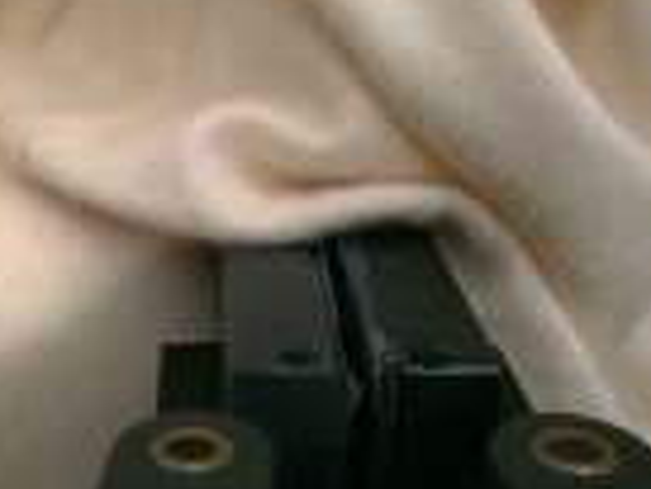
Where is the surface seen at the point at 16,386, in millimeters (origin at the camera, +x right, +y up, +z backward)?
(-31, -14, -100)

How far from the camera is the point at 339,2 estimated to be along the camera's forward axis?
0.321 ft

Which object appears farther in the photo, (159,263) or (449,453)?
(159,263)

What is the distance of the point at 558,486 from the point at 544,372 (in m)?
0.047

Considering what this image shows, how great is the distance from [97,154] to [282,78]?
0.020 metres

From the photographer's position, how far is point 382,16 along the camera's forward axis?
98mm

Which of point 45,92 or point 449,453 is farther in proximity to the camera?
point 45,92

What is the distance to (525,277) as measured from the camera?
0.115 m

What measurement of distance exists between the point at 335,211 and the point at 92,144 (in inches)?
0.99

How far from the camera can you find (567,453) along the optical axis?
7.7cm

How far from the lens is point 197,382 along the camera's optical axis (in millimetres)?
91

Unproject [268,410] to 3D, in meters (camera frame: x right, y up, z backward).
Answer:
(-0.005, -0.013, -0.081)

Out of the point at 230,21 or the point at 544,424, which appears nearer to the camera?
the point at 544,424

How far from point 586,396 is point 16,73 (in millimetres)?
72

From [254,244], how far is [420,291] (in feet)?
0.058

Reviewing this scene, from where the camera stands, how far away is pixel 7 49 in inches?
4.40

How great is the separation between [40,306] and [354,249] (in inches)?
1.23

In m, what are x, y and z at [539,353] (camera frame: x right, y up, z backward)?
(0.023, -0.012, -0.115)

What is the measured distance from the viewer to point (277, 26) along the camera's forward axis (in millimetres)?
103

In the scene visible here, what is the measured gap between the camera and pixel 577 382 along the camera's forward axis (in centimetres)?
11.6

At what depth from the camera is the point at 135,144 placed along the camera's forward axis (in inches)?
3.94
